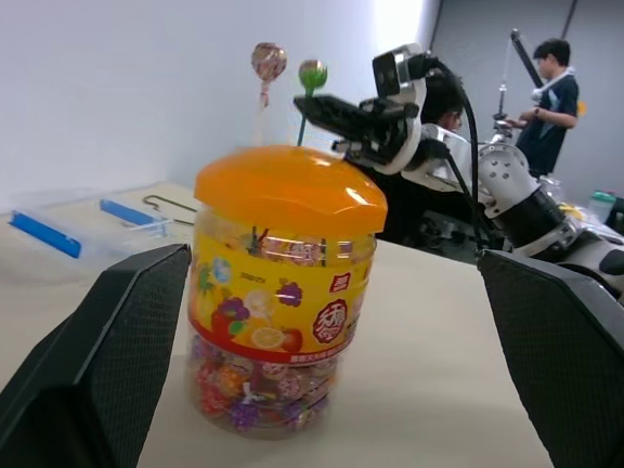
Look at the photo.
Question: I'm trying to figure out if the point at <323, 258> or the point at <535, 264> is closer to the camera. Which?
Answer: Of the point at <323, 258> and the point at <535, 264>, the camera is closer to the point at <535, 264>.

Question: Tell me if the point at <250, 278> is beyond 30 centimetres from the camera. (Y/N)
Answer: N

Question: Depth to the point at <329, 109>, please.
Answer: The camera is separated from the point at <329, 109> by 35.7 centimetres.

Question: How far is the point at <469, 163> located from the point at <250, 278>?
Answer: The distance of the point at <469, 163> from the point at <250, 278> is about 26.8 centimetres.

Question: I need to know if the point at <286, 390> is closer than 20 centimetres to the camera. (Y/N)
Answer: N

Question: Could you work out the distance between the point at <121, 417> and the point at <286, 390>?
Answer: The point at <121, 417> and the point at <286, 390> are 24.3 centimetres apart.

